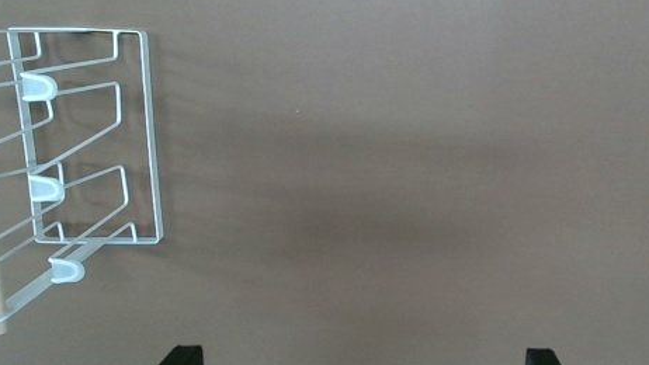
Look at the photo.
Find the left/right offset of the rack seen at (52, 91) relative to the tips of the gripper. Left by 0.253 m.
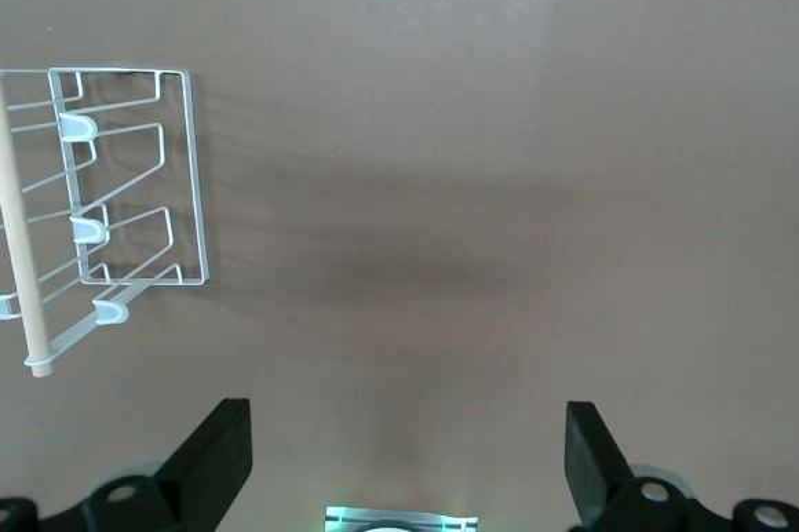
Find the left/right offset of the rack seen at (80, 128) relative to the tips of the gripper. Left by 0.260 m.
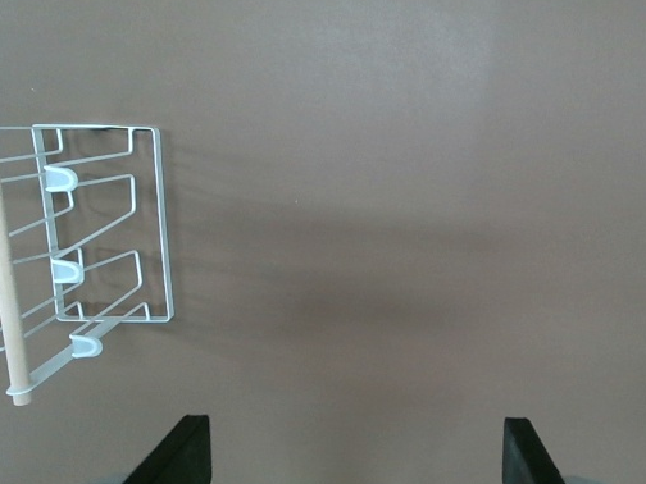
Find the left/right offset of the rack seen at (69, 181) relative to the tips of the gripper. Left by 0.254 m.
